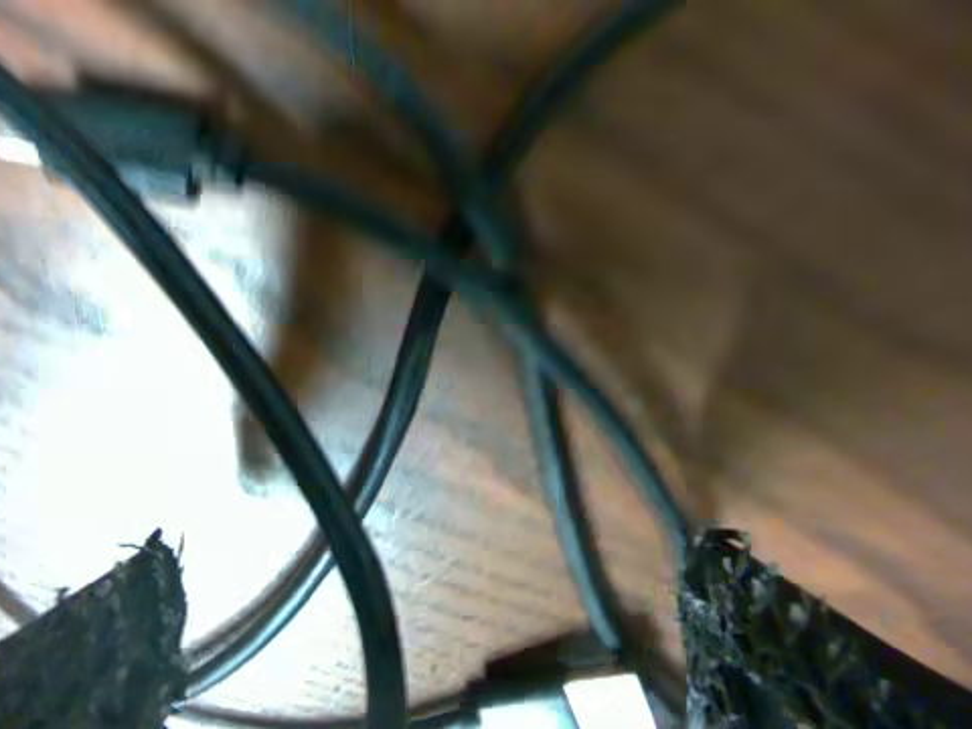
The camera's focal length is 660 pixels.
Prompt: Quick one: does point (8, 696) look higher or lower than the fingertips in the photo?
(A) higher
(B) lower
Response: B

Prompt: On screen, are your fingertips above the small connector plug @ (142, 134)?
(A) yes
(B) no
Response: B

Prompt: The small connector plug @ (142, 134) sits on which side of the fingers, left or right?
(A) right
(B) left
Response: B

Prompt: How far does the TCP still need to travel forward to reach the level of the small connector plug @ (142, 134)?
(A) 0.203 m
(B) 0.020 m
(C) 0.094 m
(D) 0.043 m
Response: B

